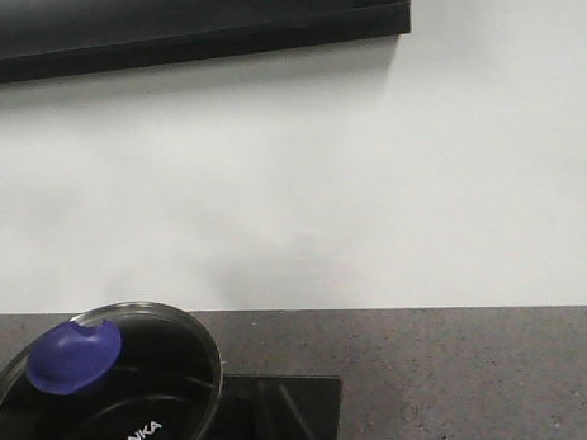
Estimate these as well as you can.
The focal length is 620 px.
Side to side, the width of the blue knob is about 0.061 m.
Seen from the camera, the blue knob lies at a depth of 0.400 m.
